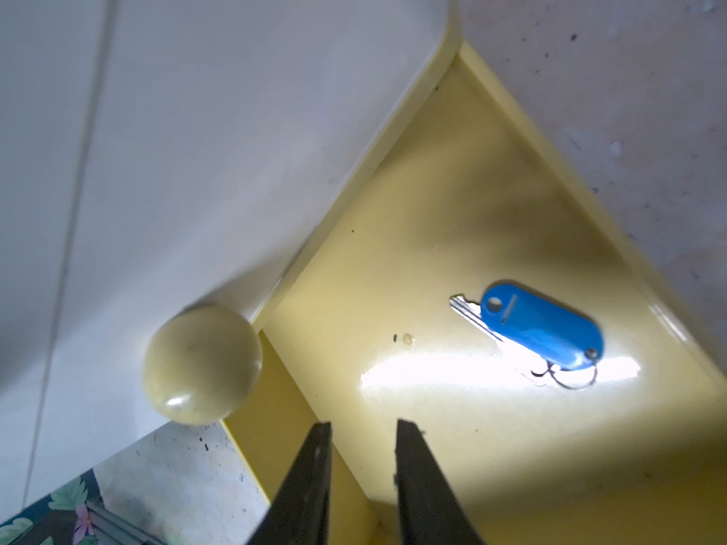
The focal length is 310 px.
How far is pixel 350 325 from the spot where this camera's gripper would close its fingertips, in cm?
9.3

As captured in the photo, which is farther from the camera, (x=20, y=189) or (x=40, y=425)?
(x=40, y=425)

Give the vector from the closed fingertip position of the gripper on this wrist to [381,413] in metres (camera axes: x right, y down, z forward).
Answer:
(0.014, 0.032, 0.094)

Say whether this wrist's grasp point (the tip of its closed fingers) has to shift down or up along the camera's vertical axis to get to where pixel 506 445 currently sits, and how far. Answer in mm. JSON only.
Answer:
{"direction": "down", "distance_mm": 33}

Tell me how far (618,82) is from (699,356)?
99mm

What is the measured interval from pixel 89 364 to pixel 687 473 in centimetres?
20.5

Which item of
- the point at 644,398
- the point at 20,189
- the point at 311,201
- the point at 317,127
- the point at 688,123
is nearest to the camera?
the point at 20,189

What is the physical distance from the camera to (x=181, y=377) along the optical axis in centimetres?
7.2

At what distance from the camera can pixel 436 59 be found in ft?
0.235

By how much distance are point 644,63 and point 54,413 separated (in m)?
0.203

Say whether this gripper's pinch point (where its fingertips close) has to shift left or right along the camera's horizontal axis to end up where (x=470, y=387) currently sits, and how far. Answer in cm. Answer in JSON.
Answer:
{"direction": "right", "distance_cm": 5.7}

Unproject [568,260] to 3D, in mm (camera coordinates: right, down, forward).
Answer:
(85, -5, 130)

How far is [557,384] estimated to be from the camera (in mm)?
141

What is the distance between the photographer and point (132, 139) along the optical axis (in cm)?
3.7

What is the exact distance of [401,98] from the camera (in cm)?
7.3

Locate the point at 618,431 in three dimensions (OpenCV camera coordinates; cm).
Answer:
(10.8, 6.3, 13.4)

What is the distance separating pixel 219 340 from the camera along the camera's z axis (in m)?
0.077

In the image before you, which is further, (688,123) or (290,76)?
(688,123)

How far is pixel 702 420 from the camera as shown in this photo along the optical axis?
0.120 meters

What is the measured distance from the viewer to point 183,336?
0.242 feet

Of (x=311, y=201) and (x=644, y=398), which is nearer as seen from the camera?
(x=311, y=201)

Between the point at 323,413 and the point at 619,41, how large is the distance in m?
0.230

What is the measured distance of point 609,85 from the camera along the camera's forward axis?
0.114 metres

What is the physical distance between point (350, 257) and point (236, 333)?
10.0 cm

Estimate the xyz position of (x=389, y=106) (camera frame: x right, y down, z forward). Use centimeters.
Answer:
(0.6, -3.7, 7.2)

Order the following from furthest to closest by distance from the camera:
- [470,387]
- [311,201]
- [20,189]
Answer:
1. [470,387]
2. [311,201]
3. [20,189]

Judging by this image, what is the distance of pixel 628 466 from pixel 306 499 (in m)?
0.145
